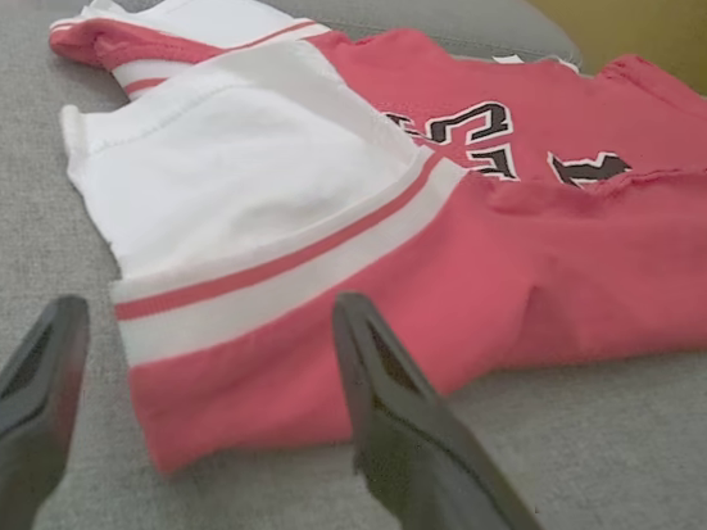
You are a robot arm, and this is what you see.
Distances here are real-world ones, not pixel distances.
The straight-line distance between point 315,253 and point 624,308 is 0.11 meters.
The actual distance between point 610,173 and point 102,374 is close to 0.25 meters.
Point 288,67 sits 0.21 meters from the camera.
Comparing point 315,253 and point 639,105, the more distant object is point 639,105.
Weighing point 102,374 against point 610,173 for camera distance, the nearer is point 102,374.
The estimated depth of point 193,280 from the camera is 0.14 meters.
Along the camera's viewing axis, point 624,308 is 0.21 meters out.
